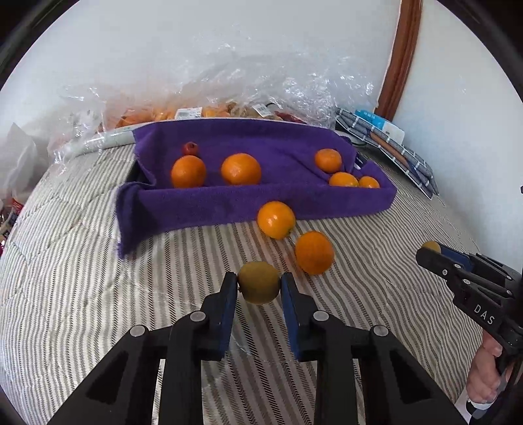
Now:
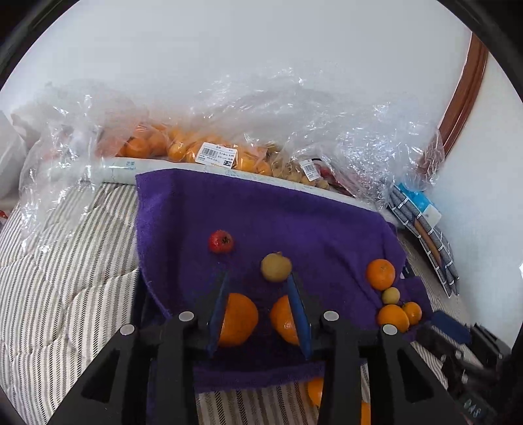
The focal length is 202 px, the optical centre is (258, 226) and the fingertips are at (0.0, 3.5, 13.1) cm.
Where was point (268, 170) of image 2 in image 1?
[228, 115]
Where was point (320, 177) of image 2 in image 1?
[274, 115]
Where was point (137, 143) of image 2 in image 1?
[129, 119]
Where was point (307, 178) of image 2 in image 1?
[260, 115]
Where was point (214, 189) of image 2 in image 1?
[185, 127]
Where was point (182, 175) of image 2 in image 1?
[162, 124]
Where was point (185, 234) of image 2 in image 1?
[166, 153]
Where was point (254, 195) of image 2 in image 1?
[214, 127]
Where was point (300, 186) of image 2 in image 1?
[252, 118]
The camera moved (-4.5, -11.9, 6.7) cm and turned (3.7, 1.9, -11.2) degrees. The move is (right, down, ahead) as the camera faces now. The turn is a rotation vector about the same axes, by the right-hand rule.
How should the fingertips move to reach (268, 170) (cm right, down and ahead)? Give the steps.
Same point in image 1: (228, 115)
Lens distortion: too large to triangulate
Depth ≈ 30.1 cm
Right of the camera ≈ 1.6 cm
Down from the camera ≈ -8.7 cm
Offset = (right, down, depth) - fingertips = (1.6, -8.7, 30.1) - (0.0, 3.5, 13.1) = (1.6, -12.2, 17.0) cm
Between the fingers? no
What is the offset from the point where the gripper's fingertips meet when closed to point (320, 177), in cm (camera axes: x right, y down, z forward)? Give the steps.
Same point in image 1: (274, 115)
Lens distortion: too large to triangulate
Depth ≈ 33.1 cm
Right of the camera ≈ 10.8 cm
Down from the camera ≈ -8.6 cm
Offset = (right, down, depth) - fingertips = (10.8, -8.6, 33.1) - (0.0, 3.5, 13.1) = (10.8, -12.1, 20.0) cm
Between the fingers? no
